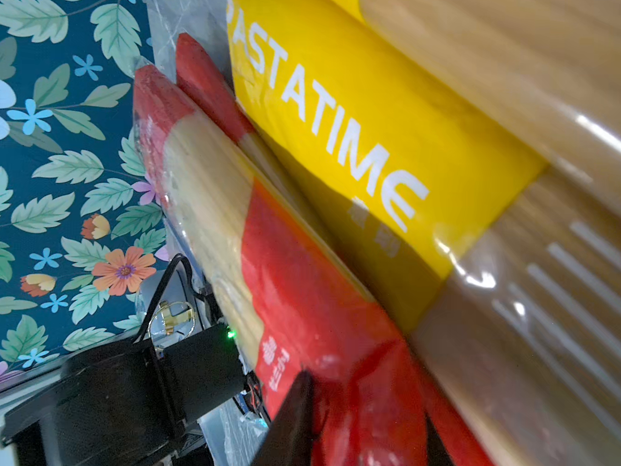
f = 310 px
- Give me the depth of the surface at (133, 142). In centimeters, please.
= 47.9
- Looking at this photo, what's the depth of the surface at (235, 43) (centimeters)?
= 13.6
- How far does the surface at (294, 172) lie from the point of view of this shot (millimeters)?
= 131
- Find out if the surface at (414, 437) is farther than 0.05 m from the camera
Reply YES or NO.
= YES
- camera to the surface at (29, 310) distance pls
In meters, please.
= 0.525
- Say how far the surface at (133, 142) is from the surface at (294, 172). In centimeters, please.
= 43.9
